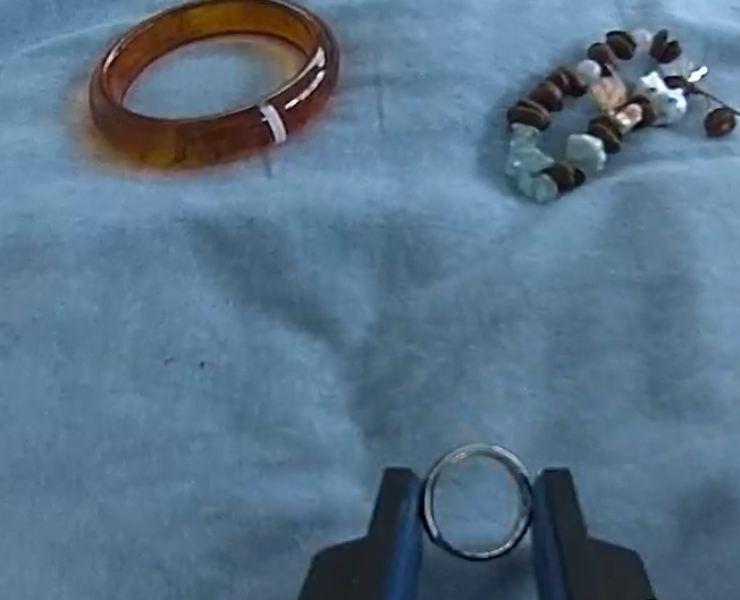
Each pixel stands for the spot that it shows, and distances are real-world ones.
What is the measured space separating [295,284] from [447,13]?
11.5 cm

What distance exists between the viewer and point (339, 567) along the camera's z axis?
93 mm

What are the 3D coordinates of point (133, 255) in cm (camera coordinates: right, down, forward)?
(-5.8, -1.1, 16.2)

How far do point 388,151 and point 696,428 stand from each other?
104 millimetres

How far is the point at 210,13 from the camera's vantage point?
213 millimetres

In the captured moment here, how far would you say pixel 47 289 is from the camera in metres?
0.16

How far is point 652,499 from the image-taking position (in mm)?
129

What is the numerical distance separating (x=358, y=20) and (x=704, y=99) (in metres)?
0.12

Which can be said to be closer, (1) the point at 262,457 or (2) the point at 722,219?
(1) the point at 262,457

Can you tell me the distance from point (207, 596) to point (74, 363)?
0.06 m

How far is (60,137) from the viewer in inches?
7.35

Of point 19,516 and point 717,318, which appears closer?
point 19,516

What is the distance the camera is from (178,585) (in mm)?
125

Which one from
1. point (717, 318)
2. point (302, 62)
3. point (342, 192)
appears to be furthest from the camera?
point (302, 62)

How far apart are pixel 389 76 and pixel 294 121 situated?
0.03 m

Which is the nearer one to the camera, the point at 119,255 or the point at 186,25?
the point at 119,255

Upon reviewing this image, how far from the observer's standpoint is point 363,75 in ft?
0.65

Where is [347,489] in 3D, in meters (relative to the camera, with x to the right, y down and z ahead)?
(-0.005, 0.037, 0.135)

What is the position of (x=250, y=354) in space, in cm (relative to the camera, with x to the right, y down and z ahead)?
(-2.6, 1.2, 15.0)

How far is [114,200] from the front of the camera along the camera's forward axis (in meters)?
0.17

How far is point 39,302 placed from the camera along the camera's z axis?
15.5 cm

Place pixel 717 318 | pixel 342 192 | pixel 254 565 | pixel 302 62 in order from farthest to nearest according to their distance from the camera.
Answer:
pixel 302 62 → pixel 342 192 → pixel 717 318 → pixel 254 565

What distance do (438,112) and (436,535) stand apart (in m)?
0.12
